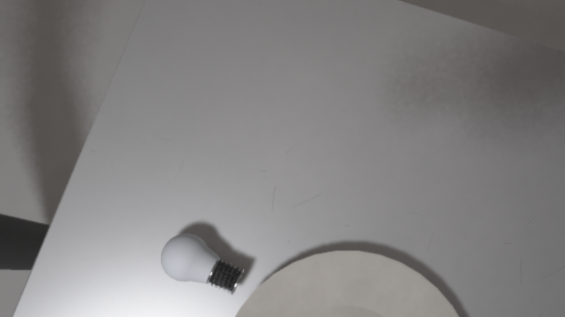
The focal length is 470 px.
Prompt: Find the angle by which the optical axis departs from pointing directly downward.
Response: 14°

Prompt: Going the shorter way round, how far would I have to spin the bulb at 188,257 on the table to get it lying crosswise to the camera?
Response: 25°

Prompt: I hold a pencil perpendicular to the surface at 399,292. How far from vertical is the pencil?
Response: 22°

